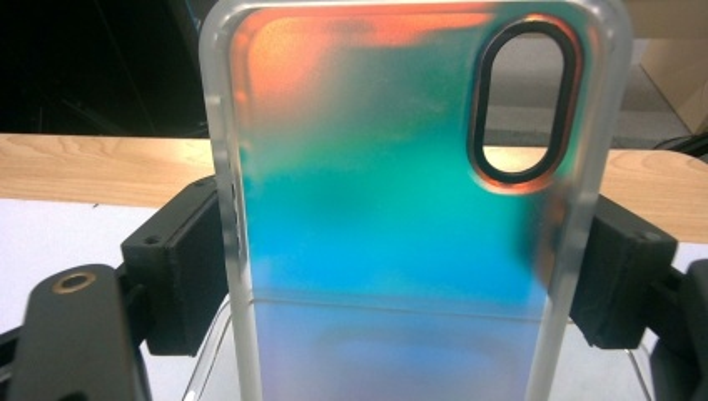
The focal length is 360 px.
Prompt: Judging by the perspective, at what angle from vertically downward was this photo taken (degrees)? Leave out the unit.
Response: 45

